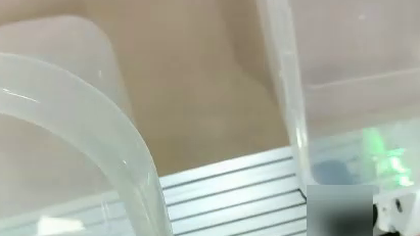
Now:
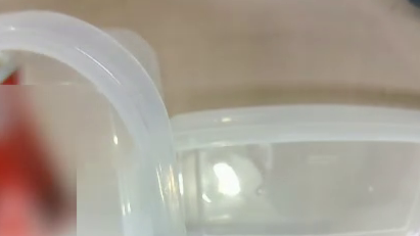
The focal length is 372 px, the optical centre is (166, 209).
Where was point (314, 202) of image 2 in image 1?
[409, 26]
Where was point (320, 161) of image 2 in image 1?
out of view
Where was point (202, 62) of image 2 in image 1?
out of view
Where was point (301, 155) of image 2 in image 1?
out of view
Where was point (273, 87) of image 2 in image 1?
out of view
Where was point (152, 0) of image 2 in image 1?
out of view
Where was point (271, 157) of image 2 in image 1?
out of view
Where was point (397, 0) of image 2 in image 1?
out of view
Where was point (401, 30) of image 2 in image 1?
out of view
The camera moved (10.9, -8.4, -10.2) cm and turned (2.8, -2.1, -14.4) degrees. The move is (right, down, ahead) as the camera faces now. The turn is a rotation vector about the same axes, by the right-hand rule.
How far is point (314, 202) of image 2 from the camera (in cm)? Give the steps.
Same point in image 1: (409, 26)
Lens distortion: too large to triangulate
Depth ≈ 34.8 cm
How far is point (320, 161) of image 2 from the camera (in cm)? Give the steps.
Same point in image 1: out of view, so can't triangulate
Depth ≈ 32.2 cm
